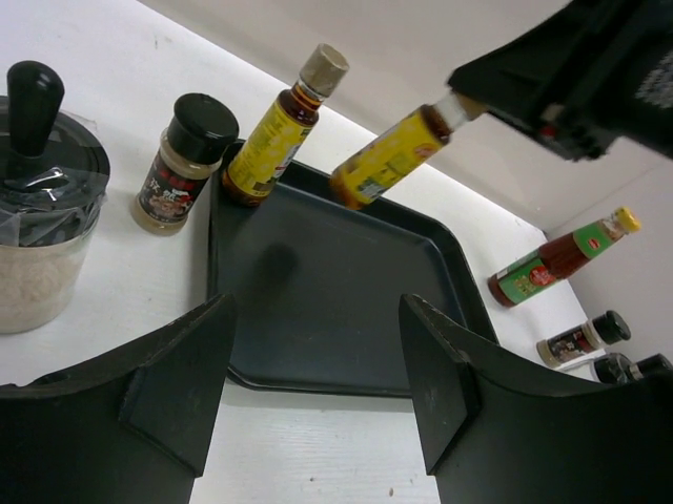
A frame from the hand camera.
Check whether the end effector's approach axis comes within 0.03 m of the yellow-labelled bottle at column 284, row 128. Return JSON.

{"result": false}

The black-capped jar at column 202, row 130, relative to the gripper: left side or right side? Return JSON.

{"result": "left"}

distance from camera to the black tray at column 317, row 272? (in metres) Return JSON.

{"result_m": 0.388}

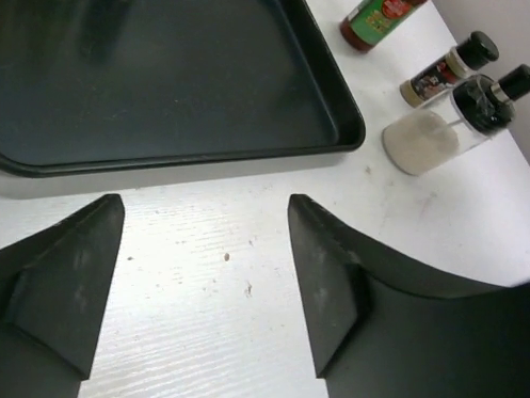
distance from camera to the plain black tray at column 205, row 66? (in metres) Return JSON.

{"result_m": 0.374}

